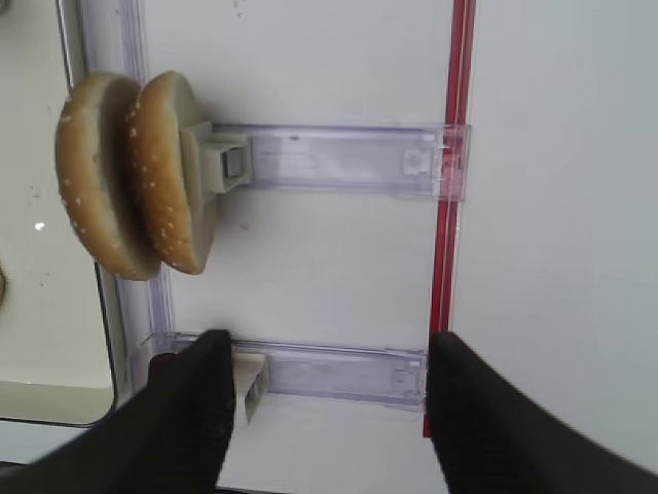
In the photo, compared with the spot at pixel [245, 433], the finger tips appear higher.
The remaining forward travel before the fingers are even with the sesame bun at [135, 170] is 4 inches.
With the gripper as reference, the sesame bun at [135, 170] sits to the left.
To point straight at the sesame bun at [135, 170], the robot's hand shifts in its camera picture up.
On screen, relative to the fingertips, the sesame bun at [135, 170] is higher.
